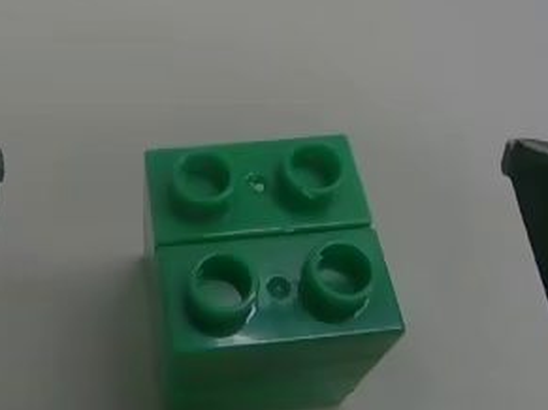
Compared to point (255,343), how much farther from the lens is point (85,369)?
2.0 cm

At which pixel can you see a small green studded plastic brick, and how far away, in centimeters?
(272,266), 10.3 cm

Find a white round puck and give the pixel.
not in the image

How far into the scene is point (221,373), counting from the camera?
10.5 cm

